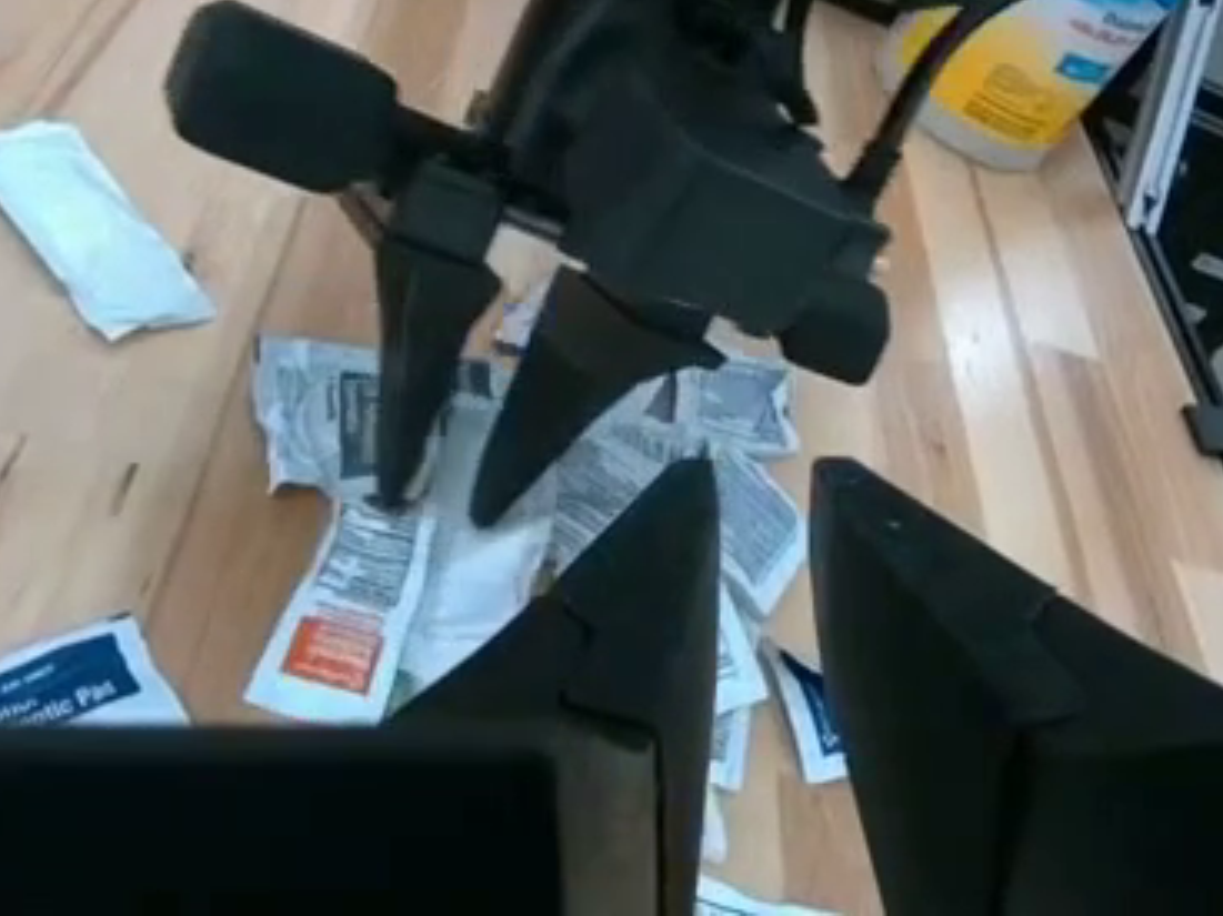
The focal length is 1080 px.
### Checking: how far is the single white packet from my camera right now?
~31.3 cm.

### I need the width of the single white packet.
~3.2 cm.

